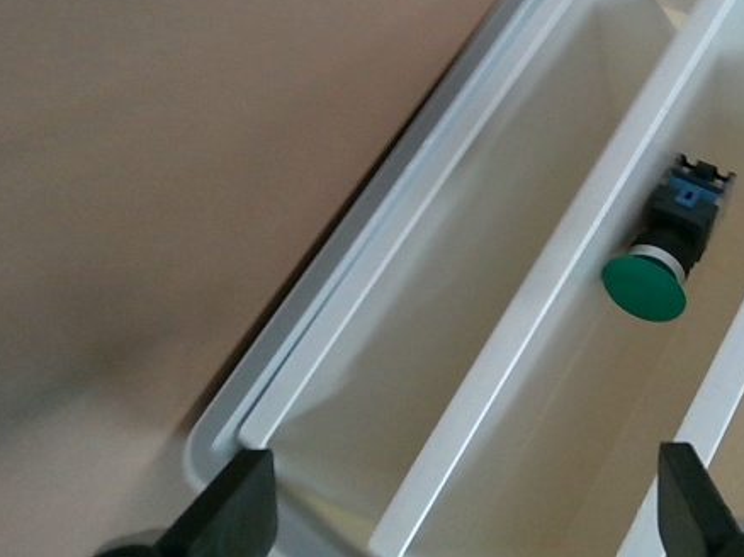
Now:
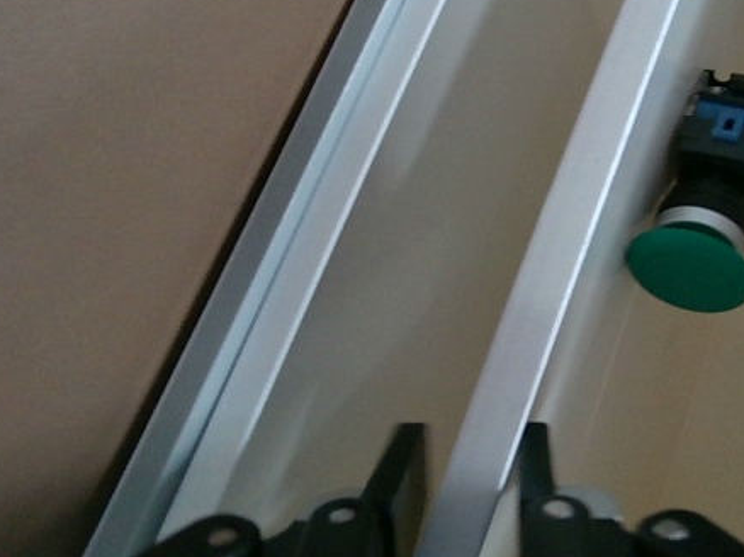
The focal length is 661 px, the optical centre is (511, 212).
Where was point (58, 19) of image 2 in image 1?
[302, 65]
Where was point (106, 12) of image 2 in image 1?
[323, 64]
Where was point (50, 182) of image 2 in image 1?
[272, 154]
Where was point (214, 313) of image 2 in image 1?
[334, 251]
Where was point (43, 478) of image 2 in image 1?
[217, 330]
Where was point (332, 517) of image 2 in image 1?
on the gripper
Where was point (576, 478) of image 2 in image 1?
[532, 432]
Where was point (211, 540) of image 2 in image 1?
on the gripper
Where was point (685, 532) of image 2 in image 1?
on the gripper
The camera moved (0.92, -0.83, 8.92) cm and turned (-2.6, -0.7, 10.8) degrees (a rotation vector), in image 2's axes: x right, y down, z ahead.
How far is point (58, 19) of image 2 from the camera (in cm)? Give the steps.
Same point in image 1: (302, 65)
Lens distortion: small
Without the rotation = (302, 65) rotated by (2.6, 0.7, -10.8) degrees = (282, 76)
Disparity in x = 282 − 58 = 224 px
Pixels from centre = 282 − 511 = -229 px
Depth = (focal length × move right − pixels from centre × move ahead) / disparity = (661 × 0.92 − (-229) × 8.92) / 224 = (608.12 − (-2042.68)) / 224 = 2650.8 / 224 = 11.8 cm
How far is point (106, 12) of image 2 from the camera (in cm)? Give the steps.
Same point in image 1: (323, 64)
Lens distortion: small
Without the rotation = (323, 64) rotated by (2.6, 0.7, -10.8) degrees = (302, 70)
Disparity in x = 302 − 106 = 196 px
Pixels from centre = 302 − 511 = -209 px
Depth = (focal length × move right − pixels from centre × move ahead) / disparity = (661 × 0.92 − (-209) × 8.92) / 196 = (608.12 − (-1864.28)) / 196 = 2472.4 / 196 = 12.6 cm
